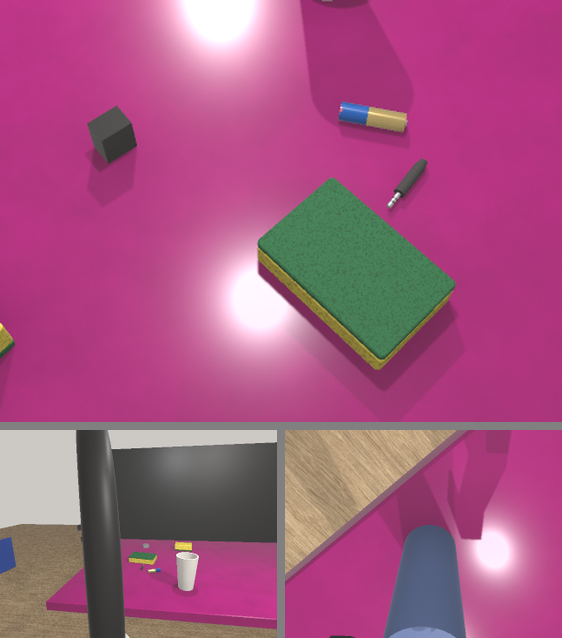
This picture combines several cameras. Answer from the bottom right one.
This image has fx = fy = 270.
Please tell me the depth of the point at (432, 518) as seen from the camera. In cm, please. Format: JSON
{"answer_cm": 15.3}

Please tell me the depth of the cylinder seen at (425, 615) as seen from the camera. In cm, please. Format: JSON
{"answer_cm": 9.5}

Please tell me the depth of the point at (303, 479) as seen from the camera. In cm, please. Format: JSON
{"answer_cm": 81.0}

